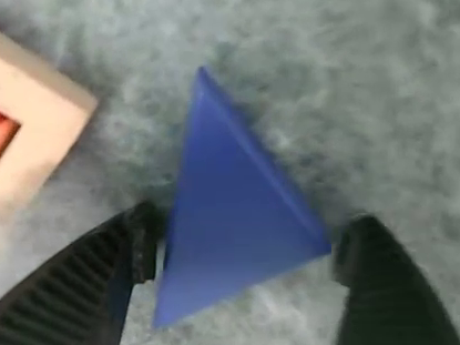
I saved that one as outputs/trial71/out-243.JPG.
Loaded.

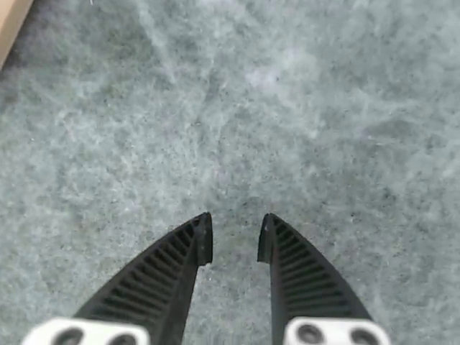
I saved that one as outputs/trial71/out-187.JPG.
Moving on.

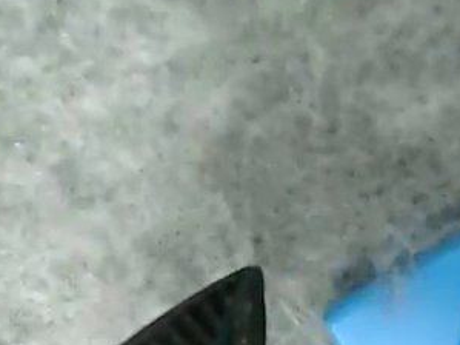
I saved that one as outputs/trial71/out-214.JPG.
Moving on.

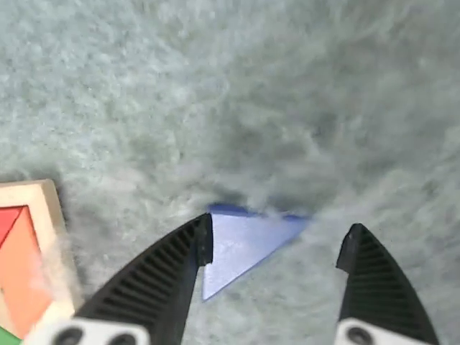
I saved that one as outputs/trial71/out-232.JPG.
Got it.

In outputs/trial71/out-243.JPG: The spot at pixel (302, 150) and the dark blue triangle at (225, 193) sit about two centimetres from each other.
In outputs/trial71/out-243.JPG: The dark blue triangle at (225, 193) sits ten centimetres from the camera.
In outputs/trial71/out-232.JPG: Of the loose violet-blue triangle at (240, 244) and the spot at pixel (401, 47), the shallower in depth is the spot at pixel (401, 47).
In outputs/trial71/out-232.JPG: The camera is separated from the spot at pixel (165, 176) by fifteen centimetres.
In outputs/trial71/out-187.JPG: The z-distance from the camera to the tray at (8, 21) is twelve centimetres.
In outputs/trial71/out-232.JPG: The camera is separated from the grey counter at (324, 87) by thirteen centimetres.
